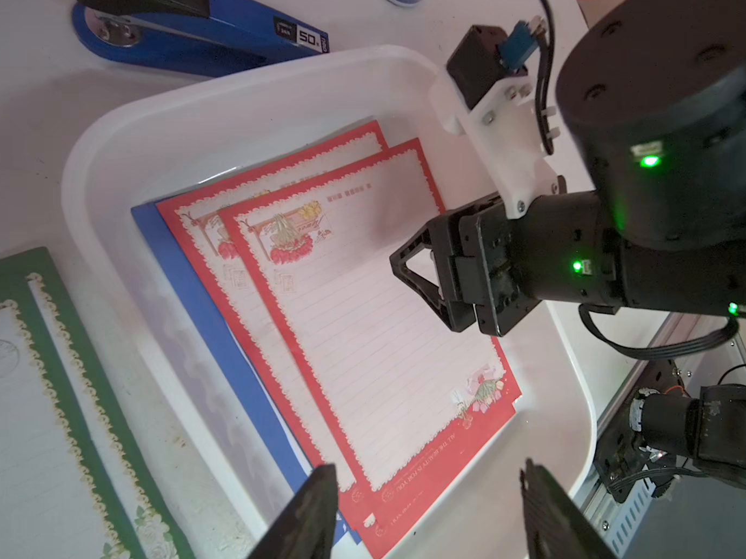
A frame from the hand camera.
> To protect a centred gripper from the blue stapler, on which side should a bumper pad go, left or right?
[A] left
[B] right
A
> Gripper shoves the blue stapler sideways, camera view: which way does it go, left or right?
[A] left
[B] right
A
